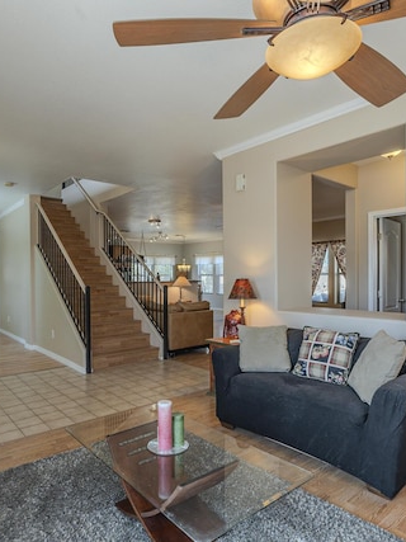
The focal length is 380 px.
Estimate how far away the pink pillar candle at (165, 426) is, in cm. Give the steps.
Endpoints: (164, 399), (165, 453)
Physical span ≈ 28.8 cm
Span in the image = √((165 - 164)² + (453 - 399)²) = 54 px
Distance from the camera = focal length · physical span / span in the image = 380 · 28.8 / 54 = 202.7 cm
